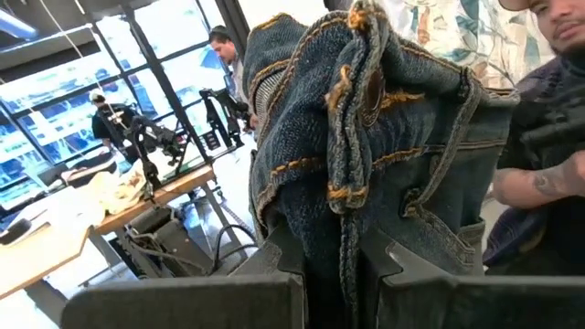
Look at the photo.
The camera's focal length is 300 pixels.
Given the spot at pixel 114,312 and the spot at pixel 271,249, the farther one from the lens is the spot at pixel 271,249.
From where the picture was taken, the spot at pixel 271,238 is about 2.9 inches away.
The distance from the camera to the spot at pixel 186,167 is 57.5 inches.
The vector from the spot at pixel 345,288 to the spot at pixel 186,167 has a length of 58.9 inches.
The direct distance between the spot at pixel 271,249 and the spot at pixel 114,312 works out to 1.5 inches.
Measured from the camera, the spot at pixel 352,155 is 2.7 inches away.
In this image, the depth of the spot at pixel 303,173 is roughly 2.9 inches.
The depth at the spot at pixel 345,288 is 2.8 inches.
